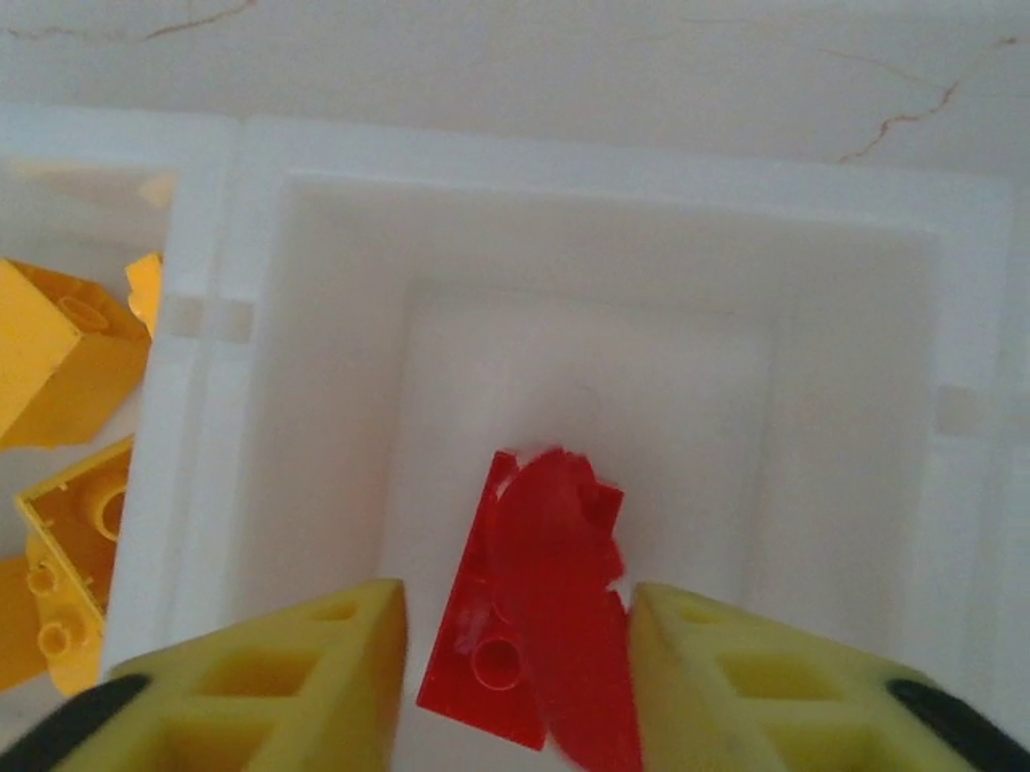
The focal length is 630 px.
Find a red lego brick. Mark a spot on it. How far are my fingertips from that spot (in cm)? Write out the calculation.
Where the fingertips would meet: pixel (521, 612), depth ~ 9.4 cm
Red lego brick: pixel (552, 578), depth ~ 12.0 cm
Forward = object depth - fingertip depth = 12.0 - 9.4 = 2.6 cm
Right of the fingertips ~ 0.6 cm
Down from the fingertips ~ 0.3 cm
Distance = sqrt(forward**2 + right**2 + down**2) = sqrt(2.6**2 + 0.6**2 + 0.3**2) = 2.7 cm
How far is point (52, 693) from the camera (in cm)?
18.5
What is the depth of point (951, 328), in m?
0.090
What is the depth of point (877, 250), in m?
0.097
